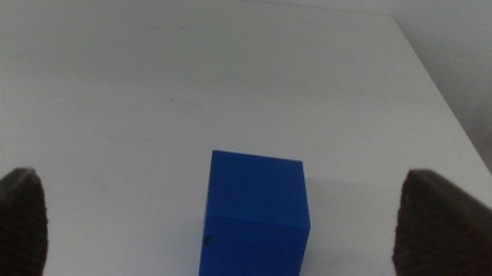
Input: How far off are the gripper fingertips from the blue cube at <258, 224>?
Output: 0.15 metres
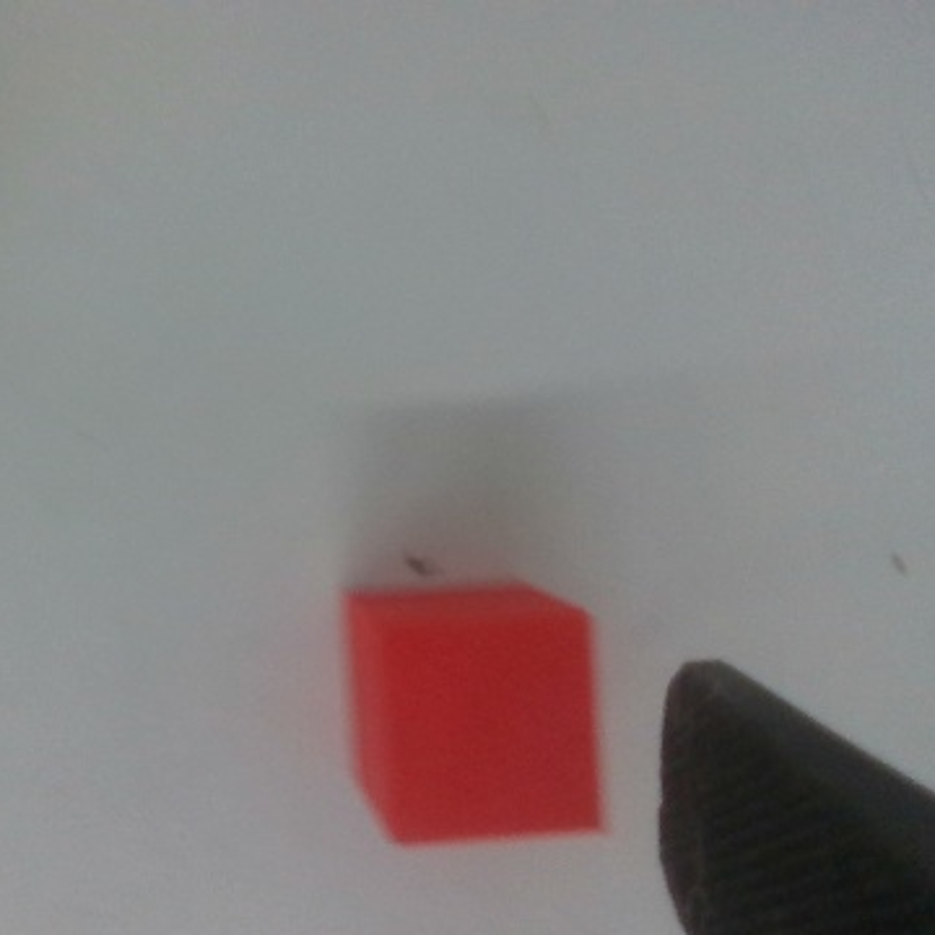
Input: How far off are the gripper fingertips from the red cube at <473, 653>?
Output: 0.12 metres
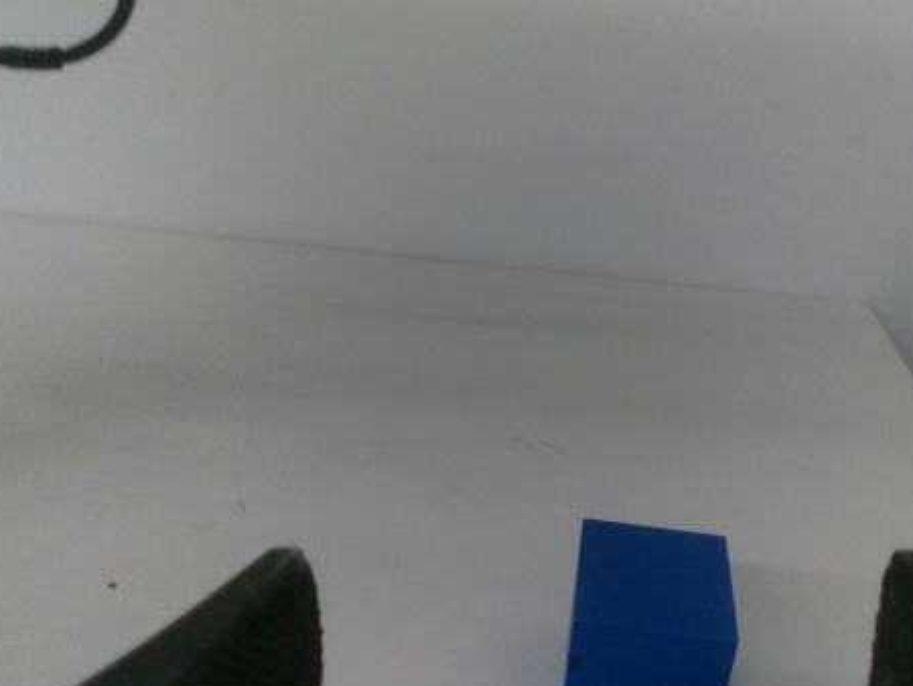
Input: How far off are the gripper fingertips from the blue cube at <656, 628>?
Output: 0.15 metres
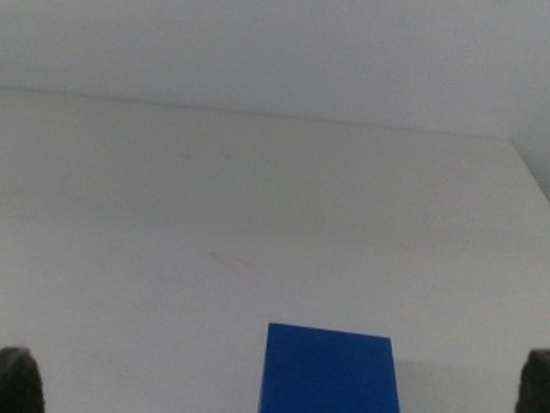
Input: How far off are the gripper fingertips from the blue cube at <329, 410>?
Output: 0.15 metres
